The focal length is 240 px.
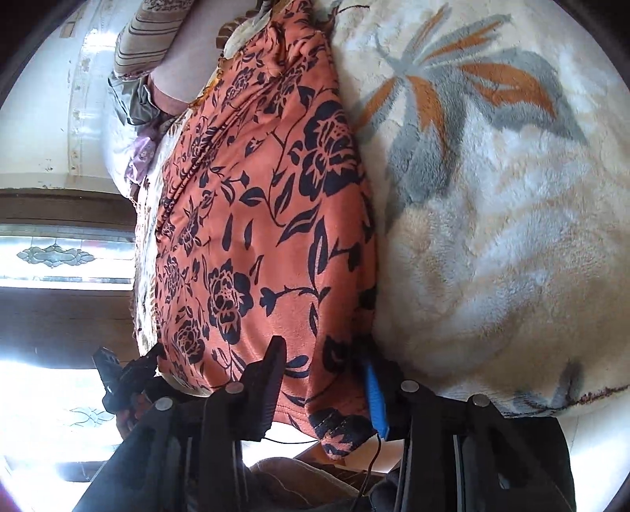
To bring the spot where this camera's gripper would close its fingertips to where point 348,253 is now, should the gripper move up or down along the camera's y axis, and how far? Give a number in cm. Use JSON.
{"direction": "up", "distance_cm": 4.7}

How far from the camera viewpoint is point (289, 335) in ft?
0.460

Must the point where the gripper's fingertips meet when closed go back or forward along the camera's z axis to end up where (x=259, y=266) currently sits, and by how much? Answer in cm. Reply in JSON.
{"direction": "forward", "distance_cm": 3.4}

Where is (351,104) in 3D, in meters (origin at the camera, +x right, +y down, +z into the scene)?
(0.019, -0.107, 0.122)

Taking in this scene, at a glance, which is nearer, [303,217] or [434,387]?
[434,387]

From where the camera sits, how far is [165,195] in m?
0.397

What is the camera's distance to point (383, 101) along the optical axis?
4.15 inches

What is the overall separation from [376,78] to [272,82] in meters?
0.136

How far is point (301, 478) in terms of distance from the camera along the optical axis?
331 millimetres

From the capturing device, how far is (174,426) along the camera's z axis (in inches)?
2.25

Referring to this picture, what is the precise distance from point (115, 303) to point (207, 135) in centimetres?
118.1

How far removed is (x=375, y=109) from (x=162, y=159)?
757 mm

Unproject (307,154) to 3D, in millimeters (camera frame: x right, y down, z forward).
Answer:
(-8, -76, 136)

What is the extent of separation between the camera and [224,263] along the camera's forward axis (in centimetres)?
19.6

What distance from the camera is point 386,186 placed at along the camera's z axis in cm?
10.5

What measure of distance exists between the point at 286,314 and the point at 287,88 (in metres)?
0.187

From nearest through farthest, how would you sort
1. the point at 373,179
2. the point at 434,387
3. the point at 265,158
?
the point at 434,387 < the point at 373,179 < the point at 265,158

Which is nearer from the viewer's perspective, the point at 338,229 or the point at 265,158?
the point at 338,229

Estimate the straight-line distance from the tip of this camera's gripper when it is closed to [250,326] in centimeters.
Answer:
6.4

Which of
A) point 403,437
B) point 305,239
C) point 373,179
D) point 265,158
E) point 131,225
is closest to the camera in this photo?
point 403,437

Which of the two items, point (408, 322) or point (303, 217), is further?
point (303, 217)

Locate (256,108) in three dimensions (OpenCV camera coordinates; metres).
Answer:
(-0.067, -0.177, 0.202)

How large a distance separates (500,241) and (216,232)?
0.223m

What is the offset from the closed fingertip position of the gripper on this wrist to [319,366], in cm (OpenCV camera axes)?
(-0.1, 0.3, -2.5)

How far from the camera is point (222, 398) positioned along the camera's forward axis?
0.072 meters

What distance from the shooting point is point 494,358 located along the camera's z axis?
0.071m
